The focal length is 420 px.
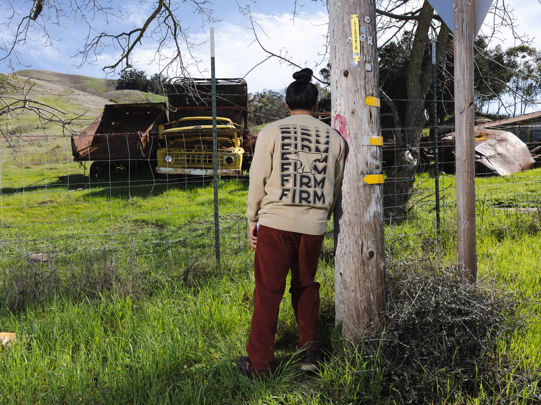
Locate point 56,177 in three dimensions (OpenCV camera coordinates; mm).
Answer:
(-7841, -915, 15418)

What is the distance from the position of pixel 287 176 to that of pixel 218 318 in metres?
1.51

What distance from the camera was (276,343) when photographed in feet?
10.7

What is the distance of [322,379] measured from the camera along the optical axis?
8.63ft

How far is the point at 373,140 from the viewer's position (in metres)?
2.94

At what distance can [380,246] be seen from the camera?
2989 mm

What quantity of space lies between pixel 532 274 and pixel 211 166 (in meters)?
7.58

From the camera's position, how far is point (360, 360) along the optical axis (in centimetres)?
265

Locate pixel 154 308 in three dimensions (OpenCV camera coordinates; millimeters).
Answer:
(-1018, 932, 3703)

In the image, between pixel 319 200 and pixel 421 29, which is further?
pixel 421 29

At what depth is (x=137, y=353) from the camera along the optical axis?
2.92 metres

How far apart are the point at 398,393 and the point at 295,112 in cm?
186

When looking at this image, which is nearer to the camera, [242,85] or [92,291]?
[92,291]

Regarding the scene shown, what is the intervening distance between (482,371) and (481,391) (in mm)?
173

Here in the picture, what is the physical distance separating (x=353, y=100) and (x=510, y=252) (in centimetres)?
361

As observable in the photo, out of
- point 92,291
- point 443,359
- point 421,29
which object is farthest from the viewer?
point 421,29

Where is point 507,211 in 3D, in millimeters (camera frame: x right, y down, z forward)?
(4016, 160, 7060)

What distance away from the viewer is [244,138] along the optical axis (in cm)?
1243

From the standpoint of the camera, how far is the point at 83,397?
2.53m

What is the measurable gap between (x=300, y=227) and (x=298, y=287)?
1.60 feet

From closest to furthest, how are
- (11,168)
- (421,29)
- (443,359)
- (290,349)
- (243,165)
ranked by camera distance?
(443,359) < (290,349) < (421,29) < (243,165) < (11,168)

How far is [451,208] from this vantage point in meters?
7.64
